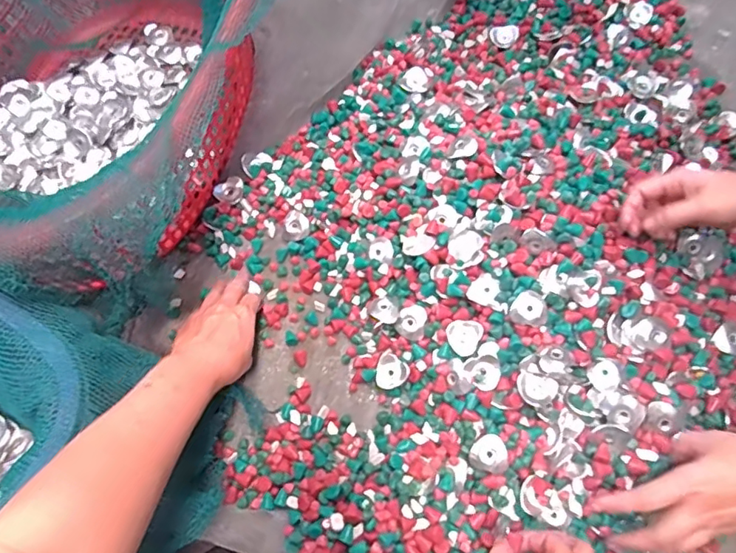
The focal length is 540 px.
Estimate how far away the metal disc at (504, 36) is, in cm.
72.4
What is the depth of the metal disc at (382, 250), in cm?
58.9
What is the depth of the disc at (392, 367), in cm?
55.7
